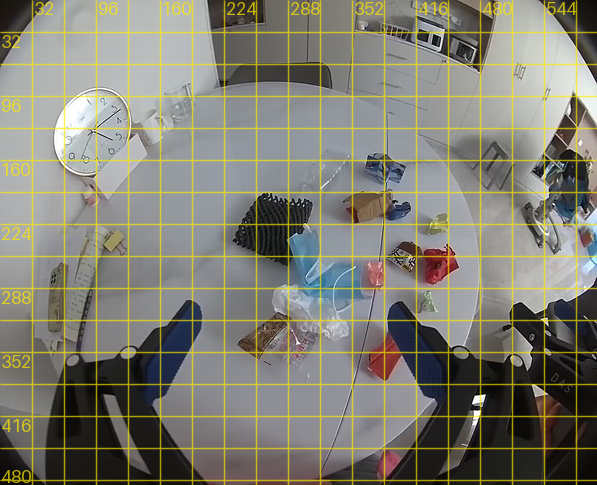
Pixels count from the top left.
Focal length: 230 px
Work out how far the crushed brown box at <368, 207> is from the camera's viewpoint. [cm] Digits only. 40.2
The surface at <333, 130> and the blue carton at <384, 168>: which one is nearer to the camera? blue carton at <384, 168>
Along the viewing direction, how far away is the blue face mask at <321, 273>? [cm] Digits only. 32.2
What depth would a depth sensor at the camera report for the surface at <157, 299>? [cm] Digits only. 34.7
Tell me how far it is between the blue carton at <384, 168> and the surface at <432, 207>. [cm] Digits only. 14.6
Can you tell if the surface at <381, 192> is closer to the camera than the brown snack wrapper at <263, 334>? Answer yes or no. No.
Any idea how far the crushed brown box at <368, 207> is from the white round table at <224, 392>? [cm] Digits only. 39.1
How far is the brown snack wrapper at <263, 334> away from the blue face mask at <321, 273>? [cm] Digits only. 11.7
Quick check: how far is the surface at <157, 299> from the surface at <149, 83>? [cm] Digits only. 75.1
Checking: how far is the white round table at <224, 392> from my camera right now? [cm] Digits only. 27.7
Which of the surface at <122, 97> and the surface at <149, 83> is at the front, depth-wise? surface at <122, 97>
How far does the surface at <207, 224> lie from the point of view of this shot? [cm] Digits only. 43.0
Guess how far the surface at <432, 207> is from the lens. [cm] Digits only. 45.6
